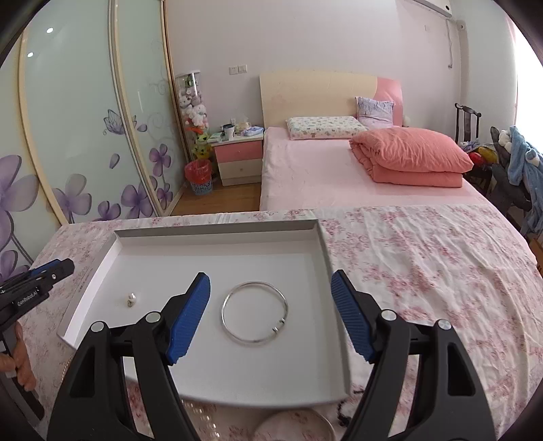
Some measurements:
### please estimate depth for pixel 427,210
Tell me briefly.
The distance from the camera to pixel 427,210 is 301 millimeters.

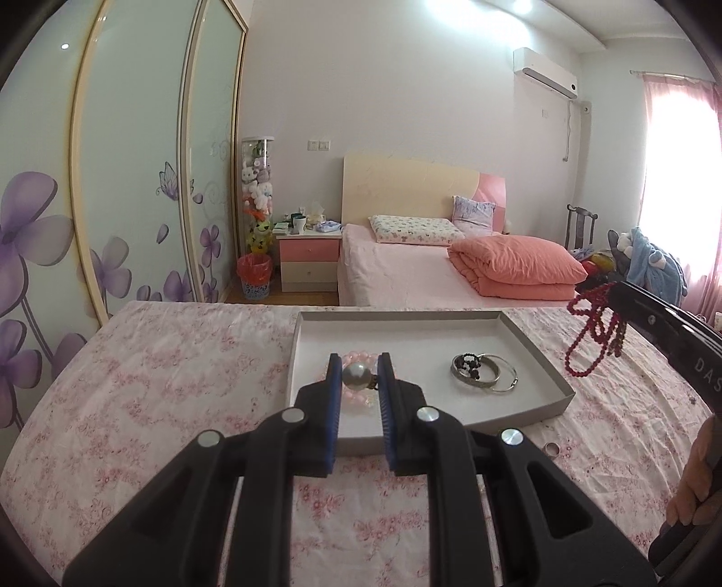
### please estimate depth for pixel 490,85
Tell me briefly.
The distance from the camera to pixel 490,85 is 1764 millimeters.

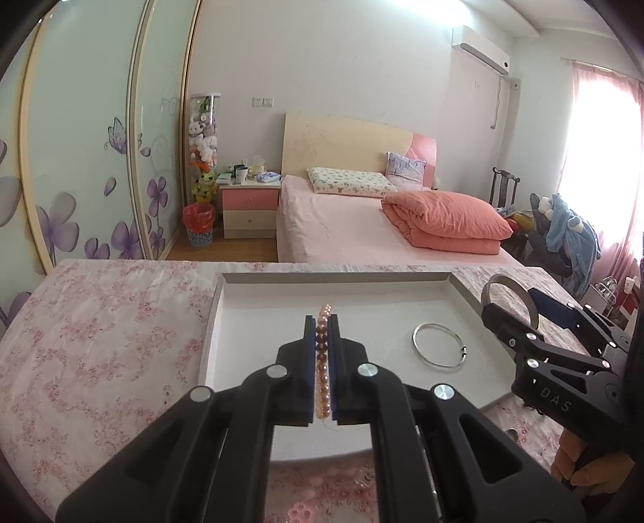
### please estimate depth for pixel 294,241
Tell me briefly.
The distance from the camera to pixel 294,241 is 1143 millimeters.

